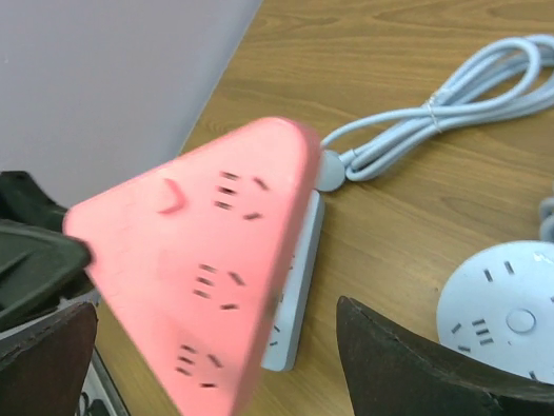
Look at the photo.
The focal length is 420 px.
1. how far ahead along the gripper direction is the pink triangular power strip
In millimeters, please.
about 43 millimeters
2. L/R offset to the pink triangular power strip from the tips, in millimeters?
left 12 millimeters
